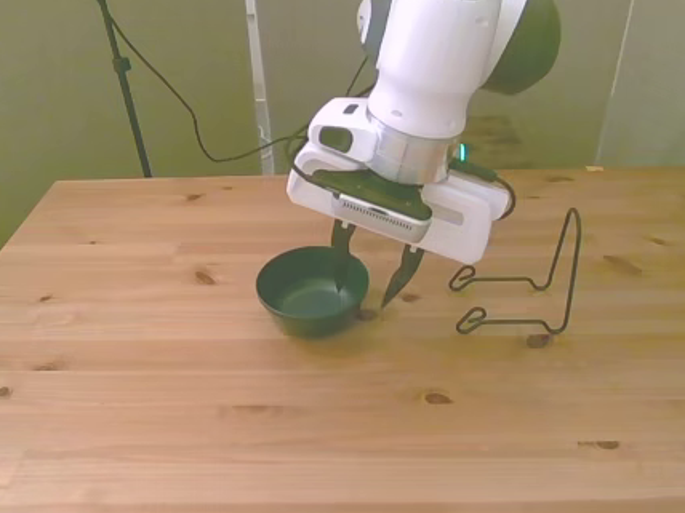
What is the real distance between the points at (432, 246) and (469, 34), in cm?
20.7
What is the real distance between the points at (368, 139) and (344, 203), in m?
0.087
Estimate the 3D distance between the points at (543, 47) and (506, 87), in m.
0.048
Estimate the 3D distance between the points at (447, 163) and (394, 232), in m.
0.090
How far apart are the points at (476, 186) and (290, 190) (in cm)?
17.6
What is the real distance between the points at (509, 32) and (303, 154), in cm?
21.1
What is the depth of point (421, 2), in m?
0.464
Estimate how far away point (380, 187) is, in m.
0.582
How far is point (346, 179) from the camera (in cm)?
58.9
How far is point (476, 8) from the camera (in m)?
0.461
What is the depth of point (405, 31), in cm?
47.9
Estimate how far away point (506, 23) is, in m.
0.550
